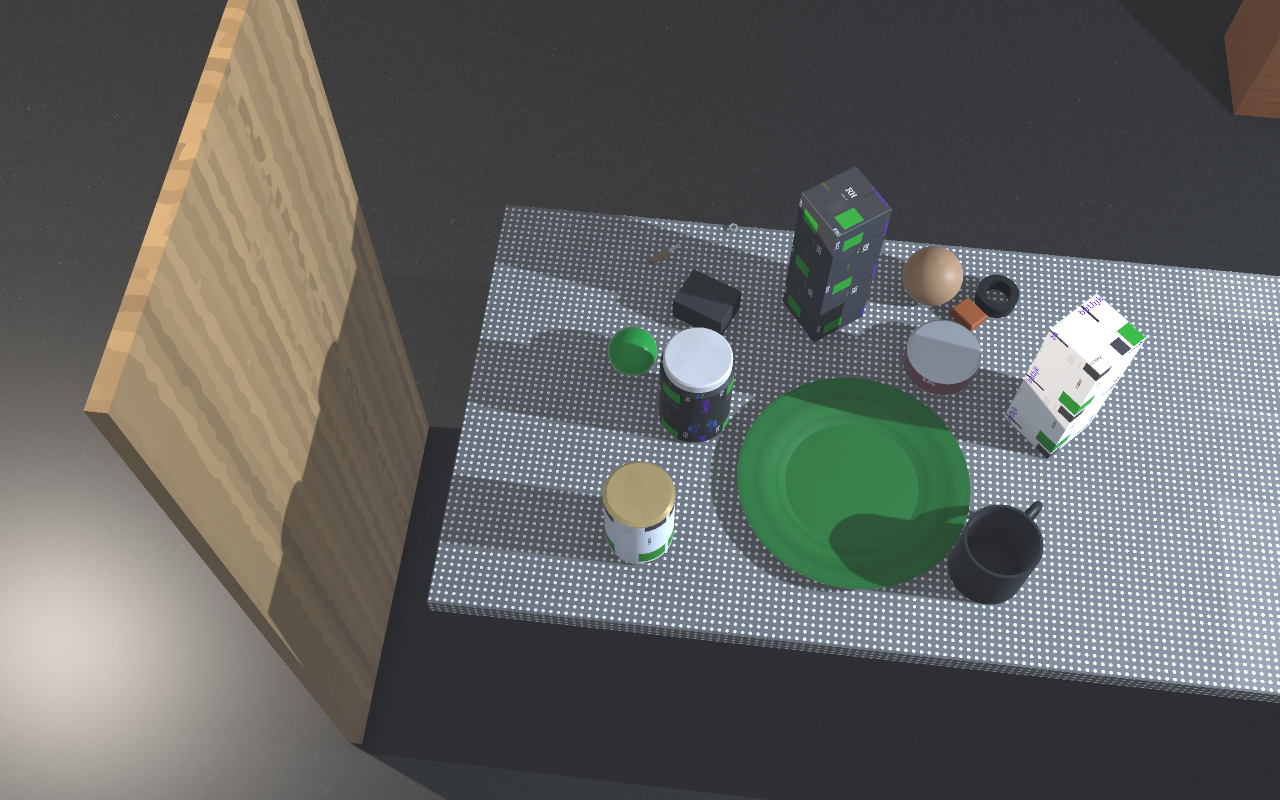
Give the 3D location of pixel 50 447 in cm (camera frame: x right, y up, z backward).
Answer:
(-99.9, -8.0, -224.1)

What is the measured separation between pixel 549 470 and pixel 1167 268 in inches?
30.99

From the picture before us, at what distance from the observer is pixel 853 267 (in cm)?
144.4

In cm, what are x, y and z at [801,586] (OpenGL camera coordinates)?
(17.2, -19.9, -141.0)

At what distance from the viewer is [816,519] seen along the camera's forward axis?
4.733 feet

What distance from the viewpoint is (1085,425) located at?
4.867ft

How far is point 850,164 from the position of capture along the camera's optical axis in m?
2.52

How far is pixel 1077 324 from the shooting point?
1.34m

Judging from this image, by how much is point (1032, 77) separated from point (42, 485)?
198.5cm

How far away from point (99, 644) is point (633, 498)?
115.7 centimetres

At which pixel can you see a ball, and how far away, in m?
(632, 351), 1.486 m

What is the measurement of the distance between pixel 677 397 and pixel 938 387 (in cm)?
31.4

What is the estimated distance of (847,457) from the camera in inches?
58.18

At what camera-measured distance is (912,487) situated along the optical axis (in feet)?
4.79

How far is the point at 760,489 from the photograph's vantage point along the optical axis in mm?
1451

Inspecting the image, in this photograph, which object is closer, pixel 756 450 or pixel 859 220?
pixel 859 220

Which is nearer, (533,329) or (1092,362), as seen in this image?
(1092,362)

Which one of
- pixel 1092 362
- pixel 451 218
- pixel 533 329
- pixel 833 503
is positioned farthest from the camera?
pixel 451 218
